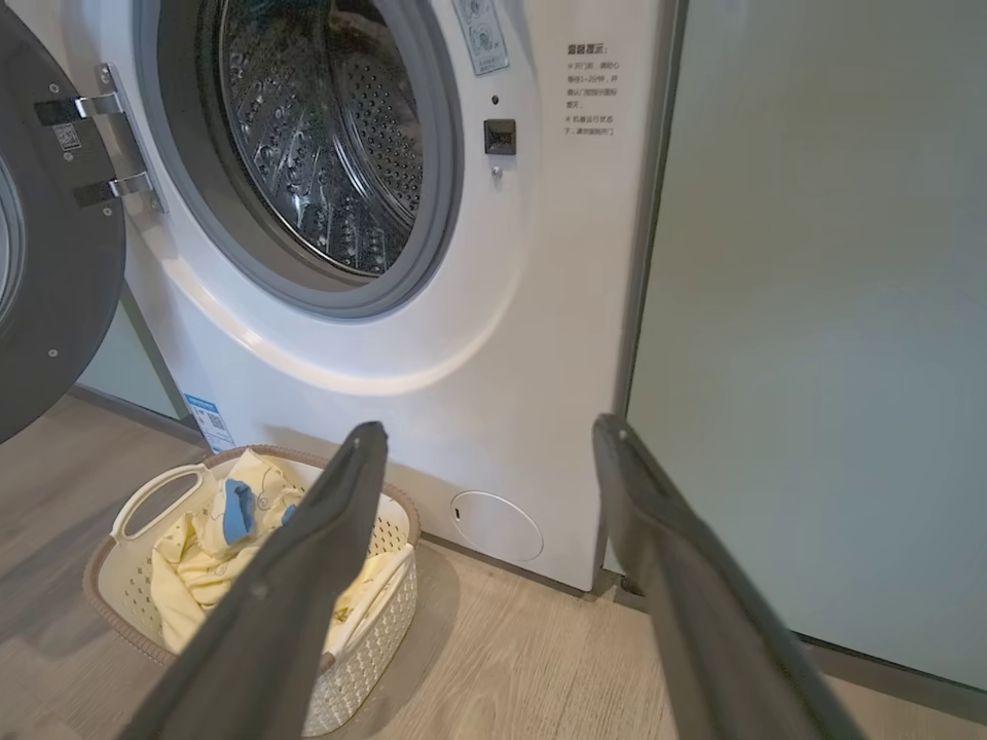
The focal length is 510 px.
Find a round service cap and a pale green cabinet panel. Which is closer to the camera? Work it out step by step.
Round service cap: at (497, 525), depth: about 55.3 cm
Pale green cabinet panel: at (864, 309), depth: about 28.7 cm
Compare the depths: 28.7 < 55.3
Closer: pale green cabinet panel
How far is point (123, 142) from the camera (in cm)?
47.9
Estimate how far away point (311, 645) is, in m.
0.069
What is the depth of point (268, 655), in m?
0.061
